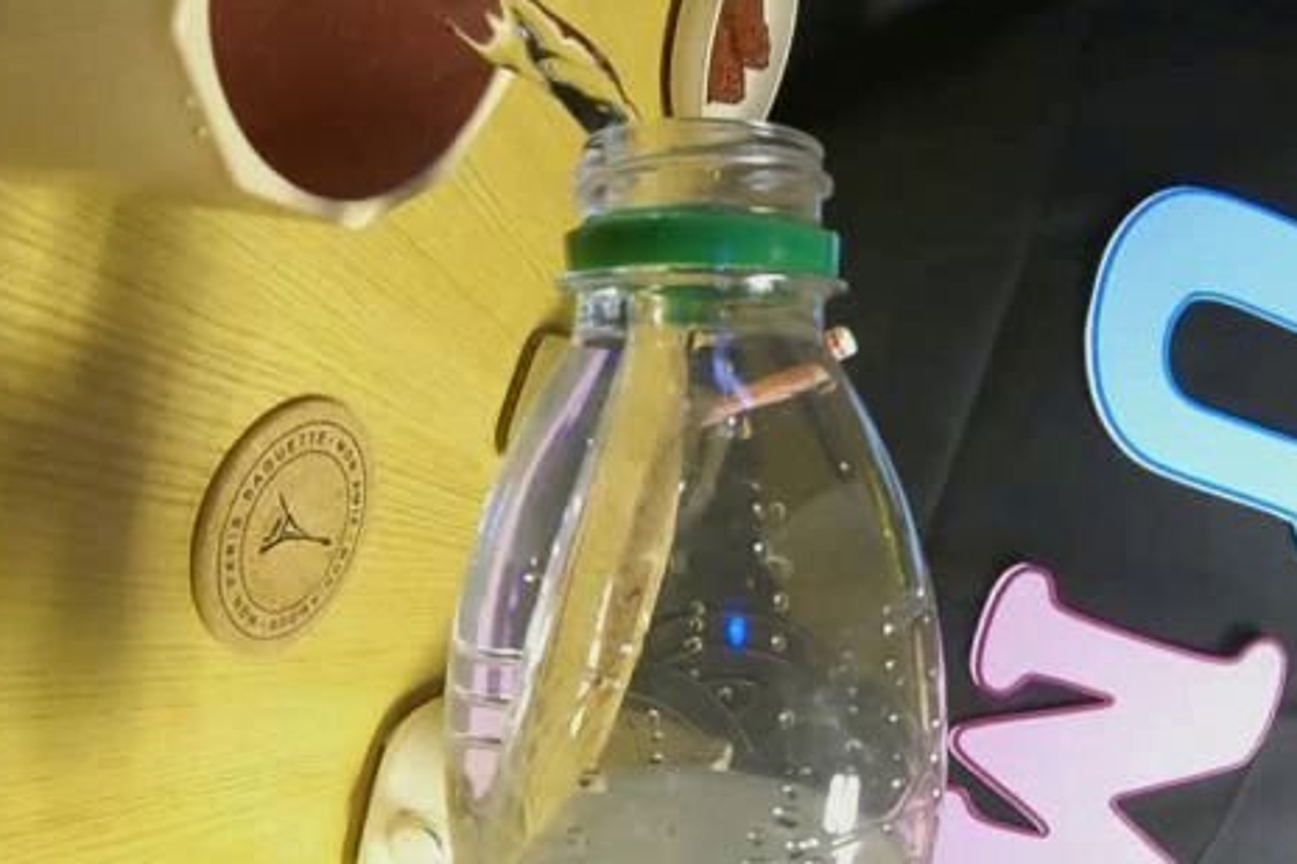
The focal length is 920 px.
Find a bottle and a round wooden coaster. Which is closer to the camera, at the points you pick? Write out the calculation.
Bottle: at (697, 622), depth ≈ 9.0 cm
Round wooden coaster: at (289, 496), depth ≈ 28.4 cm
Compare the depths: 9.0 < 28.4
Answer: bottle
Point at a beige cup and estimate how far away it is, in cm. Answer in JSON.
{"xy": [138, 34], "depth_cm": 6.5}
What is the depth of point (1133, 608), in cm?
69.4
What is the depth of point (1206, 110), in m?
0.687
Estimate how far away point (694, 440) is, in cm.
9.2
